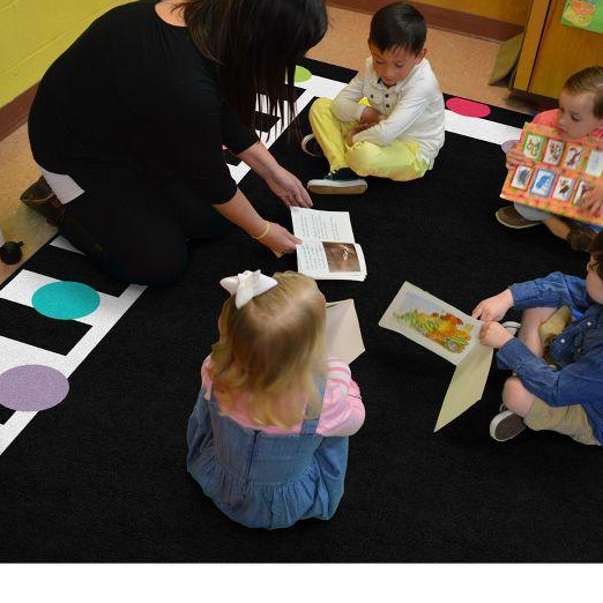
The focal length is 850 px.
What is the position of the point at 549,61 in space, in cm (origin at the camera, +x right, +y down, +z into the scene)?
(96, -93, 325)

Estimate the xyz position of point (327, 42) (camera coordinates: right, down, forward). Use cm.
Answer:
(12, -118, 379)

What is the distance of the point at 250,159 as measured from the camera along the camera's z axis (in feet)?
8.42

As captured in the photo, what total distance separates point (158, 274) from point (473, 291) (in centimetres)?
95

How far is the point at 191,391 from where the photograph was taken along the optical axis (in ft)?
7.30

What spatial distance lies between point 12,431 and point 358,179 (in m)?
1.47

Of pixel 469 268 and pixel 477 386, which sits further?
pixel 469 268

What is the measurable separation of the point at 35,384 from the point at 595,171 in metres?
1.82

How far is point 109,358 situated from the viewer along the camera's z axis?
2.29 m

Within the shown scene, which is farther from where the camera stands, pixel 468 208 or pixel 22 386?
pixel 468 208

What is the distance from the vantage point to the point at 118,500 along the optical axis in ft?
6.51

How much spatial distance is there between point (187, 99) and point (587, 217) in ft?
4.44

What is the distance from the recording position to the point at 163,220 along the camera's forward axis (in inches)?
97.8

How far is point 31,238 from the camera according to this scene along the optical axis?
266 cm

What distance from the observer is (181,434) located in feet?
6.95

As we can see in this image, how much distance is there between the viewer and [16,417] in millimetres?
2127

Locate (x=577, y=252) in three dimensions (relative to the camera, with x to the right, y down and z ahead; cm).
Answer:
(89, -16, 275)

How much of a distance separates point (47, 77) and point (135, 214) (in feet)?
1.52

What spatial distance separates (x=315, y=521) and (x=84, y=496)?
0.54 metres

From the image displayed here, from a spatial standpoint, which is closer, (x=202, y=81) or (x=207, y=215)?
(x=202, y=81)

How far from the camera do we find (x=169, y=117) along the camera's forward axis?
214 centimetres
